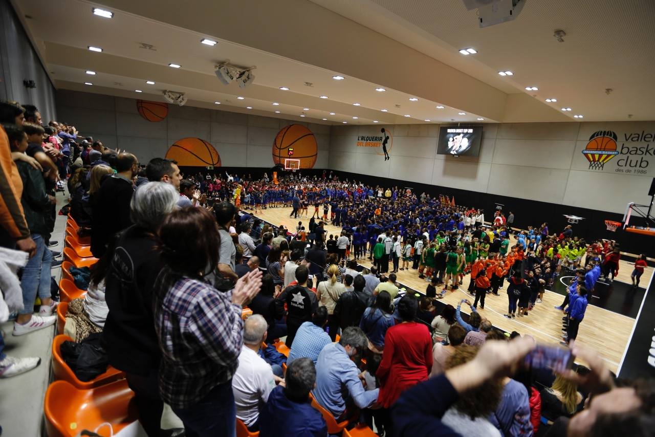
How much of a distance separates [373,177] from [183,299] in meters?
27.0

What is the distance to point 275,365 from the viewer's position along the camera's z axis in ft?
10.6

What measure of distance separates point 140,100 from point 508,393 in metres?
24.0

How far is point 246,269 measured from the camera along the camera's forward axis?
4.54 meters

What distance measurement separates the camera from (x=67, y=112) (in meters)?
18.1

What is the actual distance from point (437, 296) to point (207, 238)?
831 centimetres

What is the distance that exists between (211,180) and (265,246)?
1536 cm

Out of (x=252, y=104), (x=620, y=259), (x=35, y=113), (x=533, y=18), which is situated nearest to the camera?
(x=35, y=113)

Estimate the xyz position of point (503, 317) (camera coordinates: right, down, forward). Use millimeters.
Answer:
(4495, 2512, 8117)

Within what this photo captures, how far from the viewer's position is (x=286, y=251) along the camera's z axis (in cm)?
707

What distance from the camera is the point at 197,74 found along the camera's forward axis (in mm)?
13406

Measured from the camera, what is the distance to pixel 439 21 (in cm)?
575

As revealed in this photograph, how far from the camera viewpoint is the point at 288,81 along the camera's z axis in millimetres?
10656

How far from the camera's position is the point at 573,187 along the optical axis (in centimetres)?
1642

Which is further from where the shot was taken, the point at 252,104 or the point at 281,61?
the point at 252,104

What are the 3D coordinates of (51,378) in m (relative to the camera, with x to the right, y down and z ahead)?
(-2.00, 1.16, 2.31)

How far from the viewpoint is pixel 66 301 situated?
3.06m

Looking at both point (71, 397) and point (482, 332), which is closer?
point (71, 397)

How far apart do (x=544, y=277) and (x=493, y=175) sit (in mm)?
10877

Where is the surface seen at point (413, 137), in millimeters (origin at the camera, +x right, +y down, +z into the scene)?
(6513, -6126, 24047)

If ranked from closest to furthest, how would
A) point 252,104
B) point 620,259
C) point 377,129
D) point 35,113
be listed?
point 35,113, point 620,259, point 252,104, point 377,129

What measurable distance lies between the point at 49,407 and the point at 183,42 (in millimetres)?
7478
